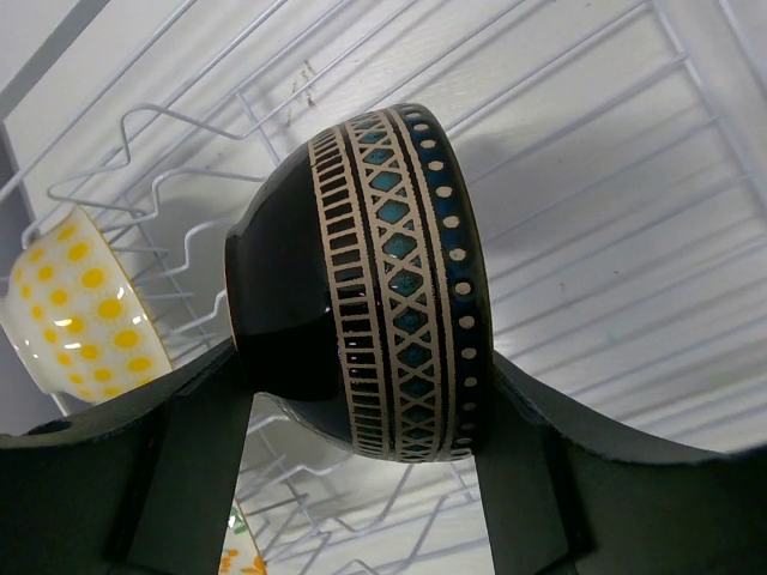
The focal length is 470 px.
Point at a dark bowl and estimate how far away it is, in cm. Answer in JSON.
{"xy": [357, 280], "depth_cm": 10.1}
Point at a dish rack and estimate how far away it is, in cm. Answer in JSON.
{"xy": [603, 120], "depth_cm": 23.0}
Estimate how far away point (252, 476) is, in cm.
34.7
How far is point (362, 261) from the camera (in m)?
0.101
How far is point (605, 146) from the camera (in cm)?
23.2
